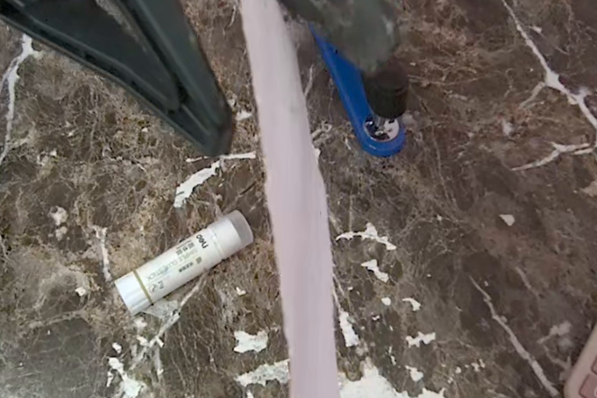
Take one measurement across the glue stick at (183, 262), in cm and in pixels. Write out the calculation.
Actual size ≈ 9.8 cm
Opposite edges: (123, 298), (248, 225)
Apparent size = √((248 − 123)² + (298 − 225)²) = 145 px
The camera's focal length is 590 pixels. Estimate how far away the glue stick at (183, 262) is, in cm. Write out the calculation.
Depth = focal length × actual size / apparent size = 590 × 9.8 / 145 = 39.9 cm
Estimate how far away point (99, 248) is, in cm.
43.7
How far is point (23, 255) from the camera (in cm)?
43.5
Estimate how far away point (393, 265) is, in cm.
42.9
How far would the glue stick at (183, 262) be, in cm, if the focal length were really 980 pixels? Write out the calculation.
Depth = focal length × actual size / apparent size = 980 × 9.8 / 145 = 66.2 cm
